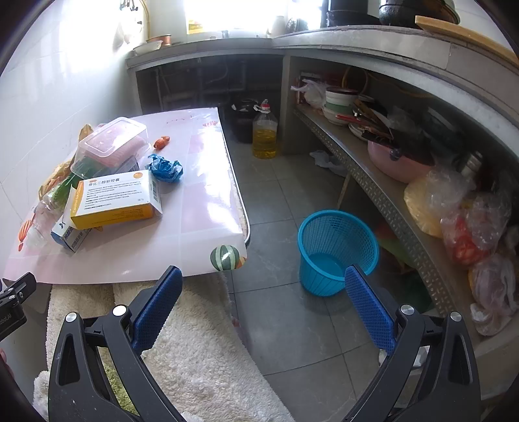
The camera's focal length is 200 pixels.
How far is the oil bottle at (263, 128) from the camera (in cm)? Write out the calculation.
Physical size ≈ 15.1 cm
Edge pixels: (252, 128), (277, 129)
Size in the image = √((277 - 252)² + (129 - 128)²) = 25 px
Depth = focal length · physical size / size in the image = 200 · 15.1 / 25 = 120.8 cm
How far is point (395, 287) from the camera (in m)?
0.586
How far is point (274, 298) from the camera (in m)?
0.618
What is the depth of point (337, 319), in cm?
55.8
